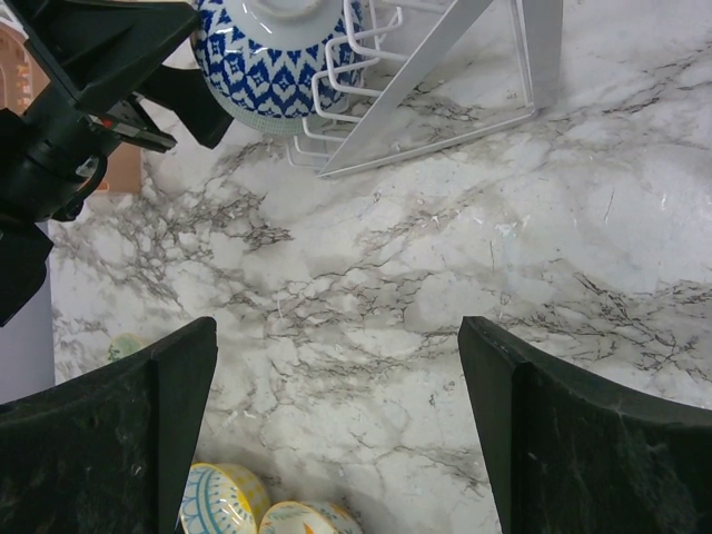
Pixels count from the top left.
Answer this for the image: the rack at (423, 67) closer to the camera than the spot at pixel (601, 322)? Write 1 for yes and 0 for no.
1

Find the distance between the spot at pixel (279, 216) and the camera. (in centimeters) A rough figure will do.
44 cm.

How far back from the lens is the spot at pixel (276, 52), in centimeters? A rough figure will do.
25 cm.

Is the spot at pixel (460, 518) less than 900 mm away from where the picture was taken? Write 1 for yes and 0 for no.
1

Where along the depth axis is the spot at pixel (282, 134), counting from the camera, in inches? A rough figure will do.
12 in.

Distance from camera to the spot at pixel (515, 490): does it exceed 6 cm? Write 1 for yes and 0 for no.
1

